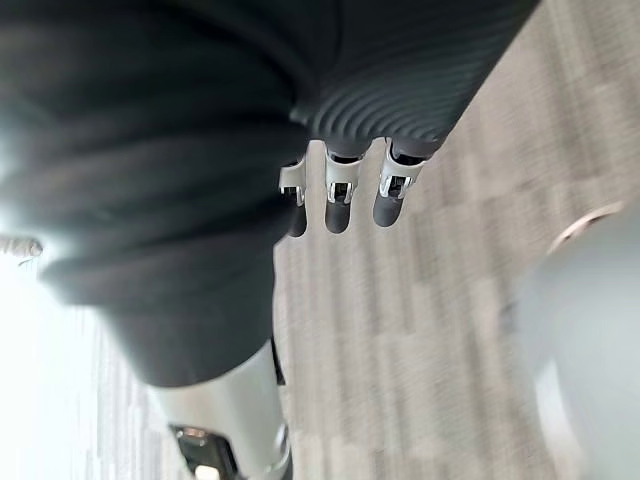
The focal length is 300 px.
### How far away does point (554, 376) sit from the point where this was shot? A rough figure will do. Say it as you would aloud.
Fourteen centimetres

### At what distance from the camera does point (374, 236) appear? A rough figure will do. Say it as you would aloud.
Sixty-nine centimetres

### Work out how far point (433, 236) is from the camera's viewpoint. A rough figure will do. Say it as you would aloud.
Sixty-two centimetres

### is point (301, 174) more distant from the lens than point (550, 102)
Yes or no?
No

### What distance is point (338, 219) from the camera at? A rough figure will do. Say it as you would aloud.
Nineteen centimetres

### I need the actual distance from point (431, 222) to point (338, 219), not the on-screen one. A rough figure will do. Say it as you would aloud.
Fifty centimetres

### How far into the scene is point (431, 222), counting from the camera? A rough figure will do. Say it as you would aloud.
Sixty-two centimetres

